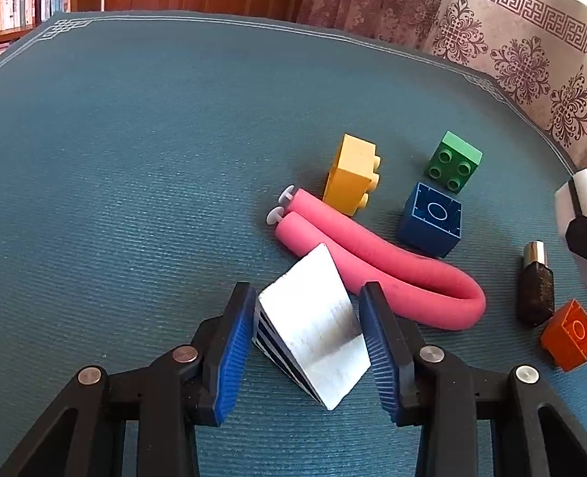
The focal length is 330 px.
Please determine whether the surface at (523, 94) is closer to the camera than the bent pink foam roller near (380, 265). Answer yes or no. No.
closest to cam between the surface at (81, 309) and the small dark bottle near (536, 291)? The surface at (81, 309).
distance camera the surface at (398, 215) About 193mm.
Which is farther out, the surface at (300, 112) or the surface at (174, 243)? The surface at (300, 112).
